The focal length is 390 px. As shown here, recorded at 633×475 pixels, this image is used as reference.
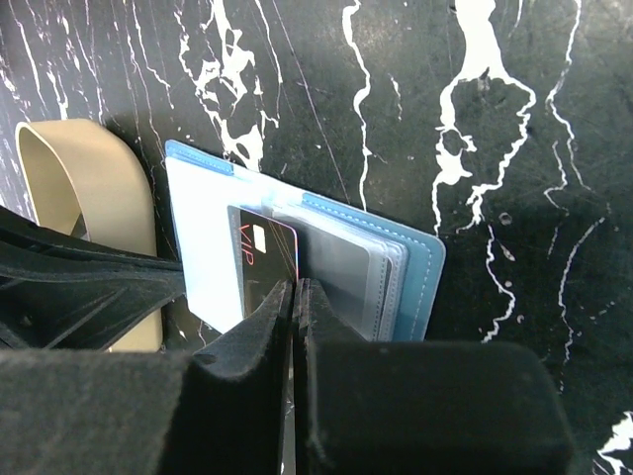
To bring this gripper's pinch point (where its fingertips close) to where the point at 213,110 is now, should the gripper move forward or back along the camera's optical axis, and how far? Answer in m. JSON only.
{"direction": "forward", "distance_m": 0.025}

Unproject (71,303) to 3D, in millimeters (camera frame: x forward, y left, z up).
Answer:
(195, 124, -31)

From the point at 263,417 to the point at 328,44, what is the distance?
111 mm

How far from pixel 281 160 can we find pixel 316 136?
2.2cm

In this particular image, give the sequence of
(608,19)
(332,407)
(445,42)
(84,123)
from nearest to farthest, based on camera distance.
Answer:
1. (332,407)
2. (608,19)
3. (445,42)
4. (84,123)

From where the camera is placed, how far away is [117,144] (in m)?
0.227

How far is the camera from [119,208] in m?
0.217

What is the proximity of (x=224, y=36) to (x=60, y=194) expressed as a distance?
0.201 m

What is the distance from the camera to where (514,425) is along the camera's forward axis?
3.0 cm

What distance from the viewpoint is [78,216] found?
0.291 m

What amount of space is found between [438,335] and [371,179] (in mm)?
58

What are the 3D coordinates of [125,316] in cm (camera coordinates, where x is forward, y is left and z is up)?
(21.6, 10.7, -4.2)

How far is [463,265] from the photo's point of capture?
0.389 feet

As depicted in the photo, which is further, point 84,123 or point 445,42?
point 84,123

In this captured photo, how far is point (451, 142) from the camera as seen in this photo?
4.28 inches

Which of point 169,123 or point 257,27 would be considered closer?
point 257,27

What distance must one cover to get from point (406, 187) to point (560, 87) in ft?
0.158

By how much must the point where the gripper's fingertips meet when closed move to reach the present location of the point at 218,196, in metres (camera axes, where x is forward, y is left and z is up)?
(0.033, 0.038, 0.038)

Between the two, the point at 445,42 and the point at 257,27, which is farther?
the point at 257,27

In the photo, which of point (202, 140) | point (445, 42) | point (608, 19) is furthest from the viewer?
point (202, 140)

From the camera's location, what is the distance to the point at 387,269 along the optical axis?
0.424 ft

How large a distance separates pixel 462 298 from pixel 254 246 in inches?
3.49

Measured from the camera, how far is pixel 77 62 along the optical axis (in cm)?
25.2

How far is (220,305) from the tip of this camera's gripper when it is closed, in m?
0.077

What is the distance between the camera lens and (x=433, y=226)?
0.121 metres

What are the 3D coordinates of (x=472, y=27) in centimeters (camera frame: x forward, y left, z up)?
(9.6, -3.9, 5.3)

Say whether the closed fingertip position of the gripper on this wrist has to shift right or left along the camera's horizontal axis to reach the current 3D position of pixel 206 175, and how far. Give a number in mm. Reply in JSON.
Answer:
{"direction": "left", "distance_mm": 44}
